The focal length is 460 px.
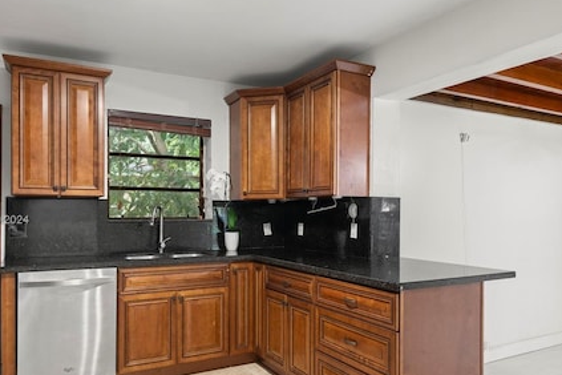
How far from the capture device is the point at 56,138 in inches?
135

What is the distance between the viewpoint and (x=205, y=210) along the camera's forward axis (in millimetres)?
4325

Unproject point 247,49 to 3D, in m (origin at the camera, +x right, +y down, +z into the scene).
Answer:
(-0.26, -1.06, 3.66)

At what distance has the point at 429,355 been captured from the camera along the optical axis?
2380mm

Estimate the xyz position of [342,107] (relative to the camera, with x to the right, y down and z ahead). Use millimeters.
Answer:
(460, -598, 3494)

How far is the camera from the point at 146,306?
3.37 meters

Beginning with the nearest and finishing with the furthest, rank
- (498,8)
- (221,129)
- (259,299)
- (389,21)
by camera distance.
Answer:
(498,8) < (389,21) < (259,299) < (221,129)

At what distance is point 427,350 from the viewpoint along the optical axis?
7.78ft

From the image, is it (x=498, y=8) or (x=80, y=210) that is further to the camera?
(x=80, y=210)

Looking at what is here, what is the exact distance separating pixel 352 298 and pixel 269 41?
6.54ft

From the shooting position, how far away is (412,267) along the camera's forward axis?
9.46 ft

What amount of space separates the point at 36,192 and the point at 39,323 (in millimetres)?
955

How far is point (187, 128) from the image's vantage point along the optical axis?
4280 millimetres

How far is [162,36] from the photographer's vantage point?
3390mm

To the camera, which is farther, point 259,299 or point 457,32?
point 259,299

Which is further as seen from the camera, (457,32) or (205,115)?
(205,115)

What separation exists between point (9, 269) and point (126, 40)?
1.80m

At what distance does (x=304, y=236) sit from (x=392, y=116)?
1.44 meters

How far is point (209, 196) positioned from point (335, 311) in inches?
77.2

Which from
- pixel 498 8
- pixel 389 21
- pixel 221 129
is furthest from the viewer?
pixel 221 129

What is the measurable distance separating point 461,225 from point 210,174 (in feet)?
7.85

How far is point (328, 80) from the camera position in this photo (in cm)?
357

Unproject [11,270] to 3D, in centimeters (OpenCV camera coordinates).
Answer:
(-175, 54, 296)
